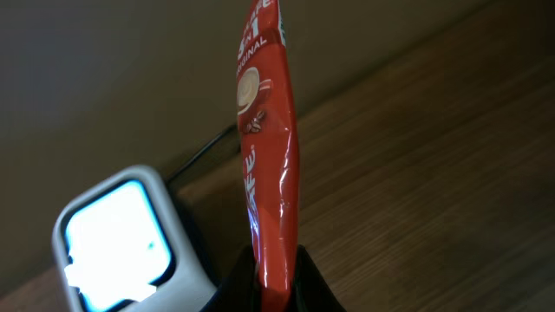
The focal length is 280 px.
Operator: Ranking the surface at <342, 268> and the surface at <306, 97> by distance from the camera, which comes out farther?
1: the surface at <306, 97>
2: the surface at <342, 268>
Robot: 1: the surface at <306, 97>
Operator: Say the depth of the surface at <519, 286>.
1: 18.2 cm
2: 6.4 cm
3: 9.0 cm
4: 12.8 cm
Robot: 1: 18.2 cm
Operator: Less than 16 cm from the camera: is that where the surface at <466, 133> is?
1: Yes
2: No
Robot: 2: No
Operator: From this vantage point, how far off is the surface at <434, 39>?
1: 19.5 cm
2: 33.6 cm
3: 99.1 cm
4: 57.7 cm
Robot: 2: 33.6 cm
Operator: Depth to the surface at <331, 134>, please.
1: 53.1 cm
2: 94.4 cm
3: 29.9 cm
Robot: 3: 29.9 cm
